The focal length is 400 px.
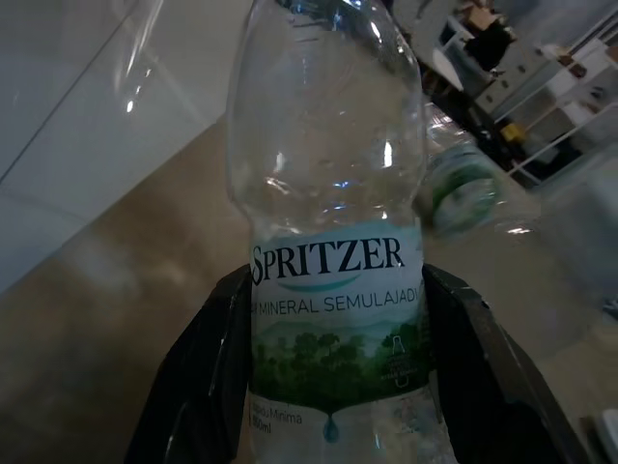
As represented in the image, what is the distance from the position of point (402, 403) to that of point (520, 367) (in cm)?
2.5

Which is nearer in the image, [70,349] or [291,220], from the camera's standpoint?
[291,220]

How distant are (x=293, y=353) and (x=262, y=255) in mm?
23

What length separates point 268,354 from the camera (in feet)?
0.277

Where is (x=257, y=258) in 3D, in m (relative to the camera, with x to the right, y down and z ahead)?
(-0.013, 0.007, 0.093)

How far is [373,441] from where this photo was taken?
0.079 metres

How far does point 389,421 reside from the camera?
7.9 centimetres

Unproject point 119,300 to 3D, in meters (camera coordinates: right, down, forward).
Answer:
(-0.076, 0.028, 0.156)

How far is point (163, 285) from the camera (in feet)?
0.562

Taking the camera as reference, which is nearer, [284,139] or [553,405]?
[553,405]

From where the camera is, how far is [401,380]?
81mm

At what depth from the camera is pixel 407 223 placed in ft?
0.305

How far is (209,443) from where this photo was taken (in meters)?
0.070

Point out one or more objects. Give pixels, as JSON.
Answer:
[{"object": "clear ribbed plastic water bottle", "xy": [334, 242]}]

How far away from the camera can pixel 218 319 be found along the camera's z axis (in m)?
0.080

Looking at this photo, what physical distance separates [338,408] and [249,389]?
21mm

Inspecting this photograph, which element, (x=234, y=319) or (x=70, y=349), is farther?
(x=70, y=349)
